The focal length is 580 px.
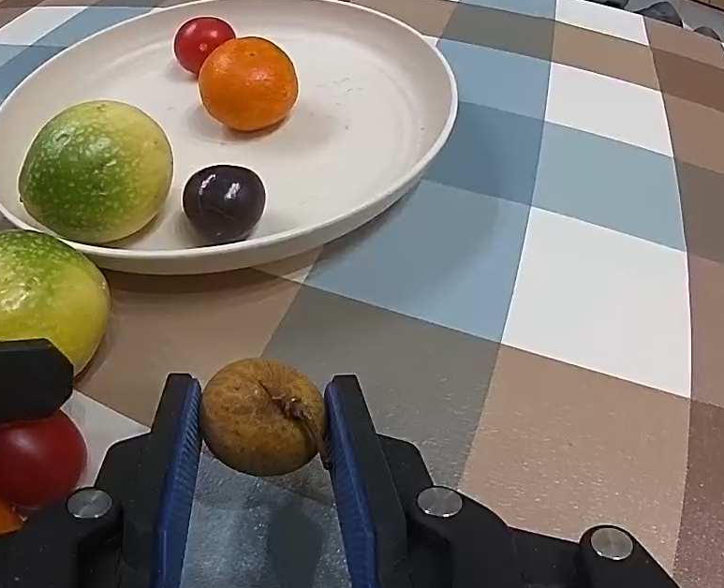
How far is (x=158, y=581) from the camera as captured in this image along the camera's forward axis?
0.07 m

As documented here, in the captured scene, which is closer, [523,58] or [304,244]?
[304,244]

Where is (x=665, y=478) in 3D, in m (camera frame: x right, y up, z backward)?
(0.088, -0.052, -0.141)

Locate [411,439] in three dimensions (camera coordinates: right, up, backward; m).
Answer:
(0.014, -0.039, -0.150)

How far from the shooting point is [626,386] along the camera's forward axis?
0.526ft

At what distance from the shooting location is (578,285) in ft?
0.61

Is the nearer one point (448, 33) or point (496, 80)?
point (496, 80)

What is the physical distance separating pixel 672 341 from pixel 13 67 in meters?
0.38

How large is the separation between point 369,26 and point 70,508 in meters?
0.25

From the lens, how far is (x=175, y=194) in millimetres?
206

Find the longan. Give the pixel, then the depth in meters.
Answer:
[262,417], 0.109 meters

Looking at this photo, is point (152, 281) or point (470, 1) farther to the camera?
point (470, 1)

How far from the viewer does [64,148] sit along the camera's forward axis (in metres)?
0.15

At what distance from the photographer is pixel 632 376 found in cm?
16.3

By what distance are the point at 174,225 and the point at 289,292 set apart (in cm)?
5.1

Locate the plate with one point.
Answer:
[421,134]

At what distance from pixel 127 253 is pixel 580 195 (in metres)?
0.17

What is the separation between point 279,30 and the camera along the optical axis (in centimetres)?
28.1

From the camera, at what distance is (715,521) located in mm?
131
